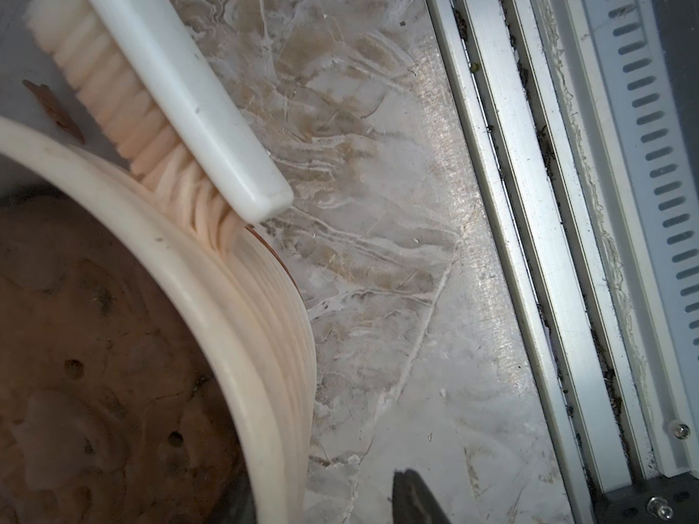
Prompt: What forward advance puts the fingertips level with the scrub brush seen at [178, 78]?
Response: 3.7 cm along the approach axis.

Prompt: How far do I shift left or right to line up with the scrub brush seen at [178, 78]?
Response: About 3.7 cm left.

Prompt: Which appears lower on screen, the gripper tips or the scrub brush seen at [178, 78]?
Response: In the photo, the gripper tips appear lower than the scrub brush seen at [178, 78].

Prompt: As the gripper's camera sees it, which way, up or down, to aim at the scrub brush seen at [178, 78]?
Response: In the picture, up.

